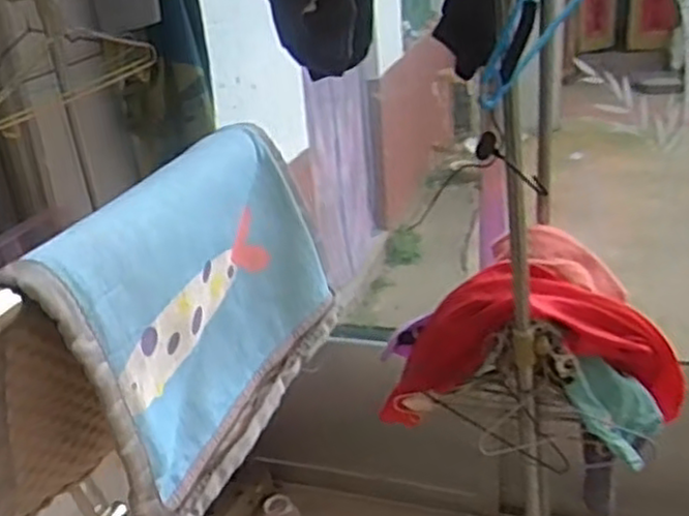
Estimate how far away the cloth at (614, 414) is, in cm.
116.9
